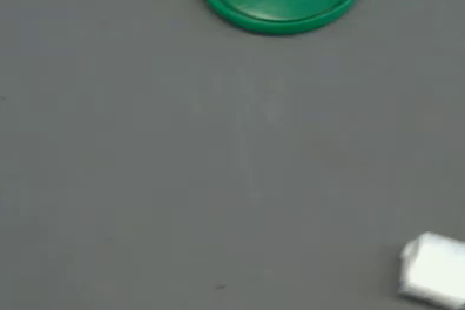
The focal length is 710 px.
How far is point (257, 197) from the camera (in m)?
0.32
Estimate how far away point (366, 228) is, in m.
0.31
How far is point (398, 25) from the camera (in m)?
0.35
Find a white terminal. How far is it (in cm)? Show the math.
Position in the image: (444, 269)
Edge pixels: (431, 302), (451, 239)
Apparent span = √((451 − 431)² + (302 − 239)²) = 66 px
Actual span ≈ 2.7 cm
Distance = focal length × actual span / apparent span = 710 × 2.7 / 66 = 29.0 cm
